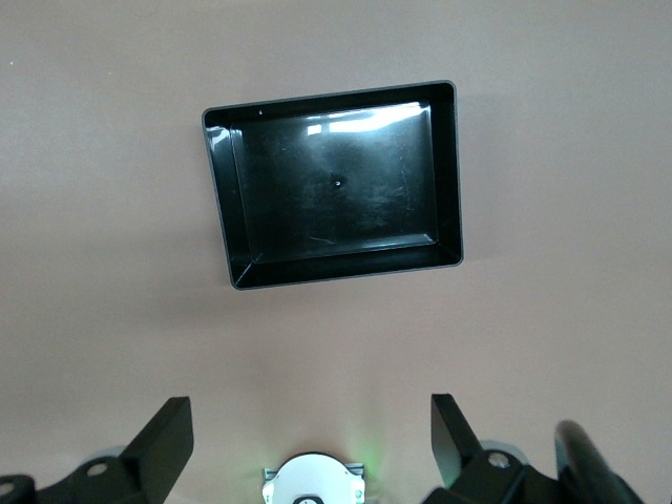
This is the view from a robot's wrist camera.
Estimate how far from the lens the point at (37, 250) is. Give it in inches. Roughly 25.3 inches.
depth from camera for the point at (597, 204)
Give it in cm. Its depth is about 63.2 centimeters.
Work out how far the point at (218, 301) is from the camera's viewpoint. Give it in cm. That's 66.7 centimeters.
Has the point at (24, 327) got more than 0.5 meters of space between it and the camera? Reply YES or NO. YES
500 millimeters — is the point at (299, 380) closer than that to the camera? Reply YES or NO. NO
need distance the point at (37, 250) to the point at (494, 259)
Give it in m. That's roughly 0.731 meters.
